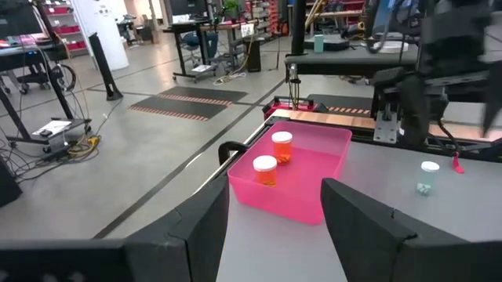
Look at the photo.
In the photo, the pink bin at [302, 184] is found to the right of the gripper.
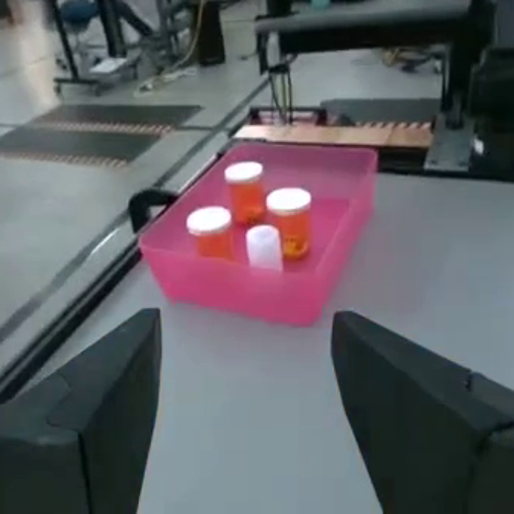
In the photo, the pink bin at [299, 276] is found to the right of the gripper.
